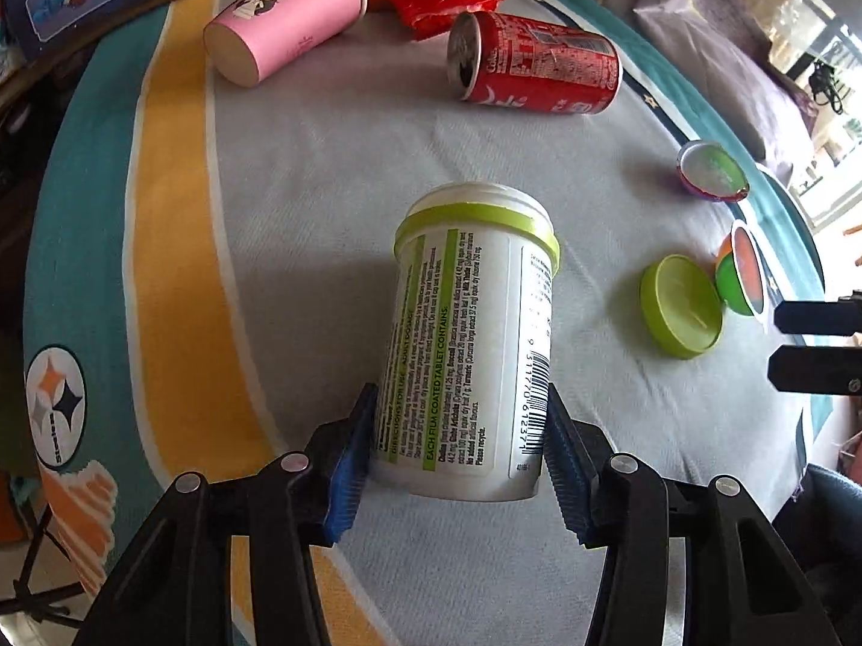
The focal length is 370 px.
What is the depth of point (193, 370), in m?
0.113
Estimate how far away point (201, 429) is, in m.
0.106
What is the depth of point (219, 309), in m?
0.125
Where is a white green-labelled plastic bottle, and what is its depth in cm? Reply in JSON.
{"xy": [467, 355], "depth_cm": 8.9}
